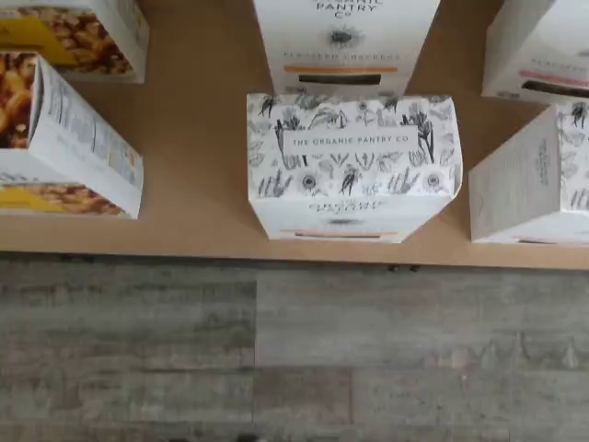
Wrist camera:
the spot at (55, 270) depth value (centimeters): 57.2
the spot at (131, 152) observed depth (centimeters): 47.4
the spot at (420, 353) observed depth (centimeters): 55.2
depth to the spot at (165, 186) (centimeters): 50.7
